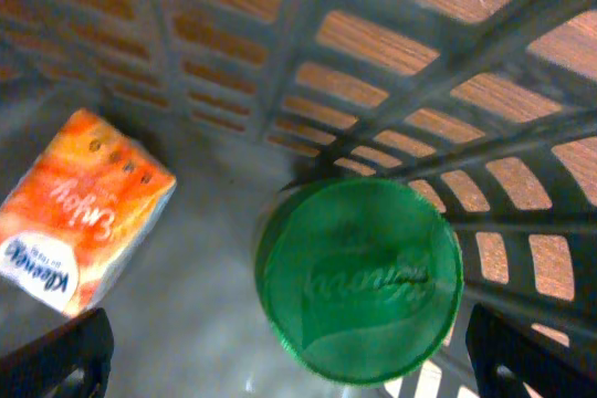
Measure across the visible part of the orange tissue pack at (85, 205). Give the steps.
Real size ≈ 7.9 cm
Opposite edges: (22, 290), (135, 140)
Apparent size = √((135 - 22)² + (290 - 140)²) = 188 px
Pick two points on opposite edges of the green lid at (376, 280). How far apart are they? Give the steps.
Real size ≈ 6.7 cm
Opposite edges: (258, 290), (462, 273)
Apparent size = √((462 - 258)² + (290 - 273)²) = 205 px
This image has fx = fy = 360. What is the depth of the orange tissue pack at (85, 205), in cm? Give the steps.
Distance from the camera = focal length × real size / apparent size = 360 × 7.9 / 188 = 15.1 cm
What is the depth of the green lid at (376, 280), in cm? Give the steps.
Distance from the camera = focal length × real size / apparent size = 360 × 6.7 / 205 = 11.8 cm
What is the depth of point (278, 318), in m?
0.116
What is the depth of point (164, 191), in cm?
16.2
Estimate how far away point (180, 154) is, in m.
0.181
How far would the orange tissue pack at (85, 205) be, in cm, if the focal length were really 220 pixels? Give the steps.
Distance from the camera = focal length × real size / apparent size = 220 × 7.9 / 188 = 9.2 cm
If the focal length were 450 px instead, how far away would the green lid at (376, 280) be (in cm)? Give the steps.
Distance from the camera = focal length × real size / apparent size = 450 × 6.7 / 205 = 14.7 cm
